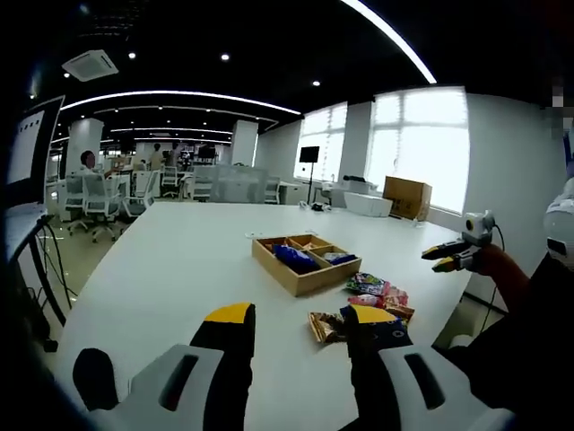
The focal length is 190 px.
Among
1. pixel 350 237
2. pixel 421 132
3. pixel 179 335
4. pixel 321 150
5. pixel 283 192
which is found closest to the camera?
pixel 179 335

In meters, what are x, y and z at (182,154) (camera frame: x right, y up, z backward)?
(-3.838, 2.102, -5.169)

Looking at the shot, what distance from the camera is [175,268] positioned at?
34.4 centimetres

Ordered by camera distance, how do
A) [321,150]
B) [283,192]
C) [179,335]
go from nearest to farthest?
[179,335]
[283,192]
[321,150]

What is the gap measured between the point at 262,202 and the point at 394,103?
270.3cm

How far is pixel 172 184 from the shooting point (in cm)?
434.3

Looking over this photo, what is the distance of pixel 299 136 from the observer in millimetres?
4648

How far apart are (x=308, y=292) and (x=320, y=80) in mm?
3879

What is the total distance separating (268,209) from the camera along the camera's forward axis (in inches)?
43.20

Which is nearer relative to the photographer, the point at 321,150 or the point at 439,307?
the point at 439,307

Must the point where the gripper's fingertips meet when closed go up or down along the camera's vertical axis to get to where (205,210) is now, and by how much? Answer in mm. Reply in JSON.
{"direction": "up", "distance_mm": 88}

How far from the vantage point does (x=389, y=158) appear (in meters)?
2.579

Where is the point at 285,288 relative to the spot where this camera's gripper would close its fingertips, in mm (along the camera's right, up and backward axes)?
(-22, -91, -235)

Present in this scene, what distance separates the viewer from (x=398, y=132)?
238.2cm

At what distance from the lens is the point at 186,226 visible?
0.601 metres

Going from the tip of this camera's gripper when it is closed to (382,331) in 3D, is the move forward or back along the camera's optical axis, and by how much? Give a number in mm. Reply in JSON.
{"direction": "back", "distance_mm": 59}

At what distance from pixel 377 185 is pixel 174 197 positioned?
5050 mm

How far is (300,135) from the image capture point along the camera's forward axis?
4.608 m

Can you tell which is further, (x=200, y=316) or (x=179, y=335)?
(x=200, y=316)

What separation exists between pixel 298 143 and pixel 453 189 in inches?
152.31

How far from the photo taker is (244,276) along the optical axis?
383 millimetres

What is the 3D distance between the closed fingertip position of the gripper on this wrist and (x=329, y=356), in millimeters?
166

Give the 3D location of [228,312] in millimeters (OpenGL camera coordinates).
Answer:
(-38, -52, -90)

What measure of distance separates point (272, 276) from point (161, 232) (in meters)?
0.420

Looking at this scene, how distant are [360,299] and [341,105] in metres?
4.022

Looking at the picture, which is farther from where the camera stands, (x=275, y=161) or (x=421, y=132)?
(x=275, y=161)

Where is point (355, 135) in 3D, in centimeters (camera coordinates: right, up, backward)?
(105.0, 150.1, -306.9)
